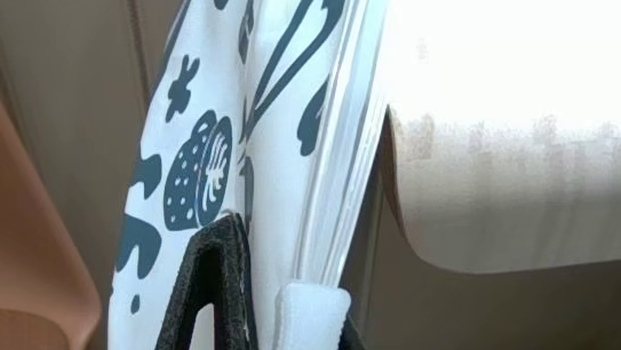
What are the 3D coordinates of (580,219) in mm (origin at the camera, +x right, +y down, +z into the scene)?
(92, 16, 277)

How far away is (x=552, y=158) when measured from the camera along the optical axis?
0.250 metres

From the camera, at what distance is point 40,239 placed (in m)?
0.592

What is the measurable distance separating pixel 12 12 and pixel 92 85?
0.350ft

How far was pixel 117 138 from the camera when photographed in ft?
2.524

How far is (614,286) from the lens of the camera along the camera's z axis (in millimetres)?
1166

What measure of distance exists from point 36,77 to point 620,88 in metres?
0.568

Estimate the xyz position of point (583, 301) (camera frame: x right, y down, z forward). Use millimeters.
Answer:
(407, 196, 1196)

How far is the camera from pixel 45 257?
60.3 cm

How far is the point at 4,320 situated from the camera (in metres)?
0.587

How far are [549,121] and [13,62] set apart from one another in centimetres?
56.2

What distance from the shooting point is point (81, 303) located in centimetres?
60.6

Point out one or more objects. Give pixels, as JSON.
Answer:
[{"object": "printed bag", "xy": [252, 61]}]

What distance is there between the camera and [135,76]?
2.359ft
